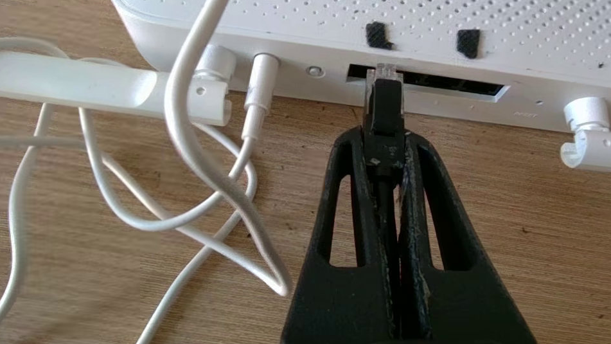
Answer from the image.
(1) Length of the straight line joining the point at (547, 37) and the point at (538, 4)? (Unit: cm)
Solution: 1.3 cm
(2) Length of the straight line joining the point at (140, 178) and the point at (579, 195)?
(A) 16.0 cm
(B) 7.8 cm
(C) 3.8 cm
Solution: (A)
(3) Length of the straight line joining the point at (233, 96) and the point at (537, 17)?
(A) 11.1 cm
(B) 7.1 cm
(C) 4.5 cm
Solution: (A)
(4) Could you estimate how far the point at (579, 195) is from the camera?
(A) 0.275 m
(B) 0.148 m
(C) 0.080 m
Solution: (B)
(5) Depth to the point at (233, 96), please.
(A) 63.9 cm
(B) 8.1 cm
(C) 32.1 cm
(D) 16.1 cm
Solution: (D)
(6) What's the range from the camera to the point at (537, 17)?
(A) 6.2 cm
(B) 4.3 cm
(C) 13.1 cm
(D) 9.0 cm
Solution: (C)
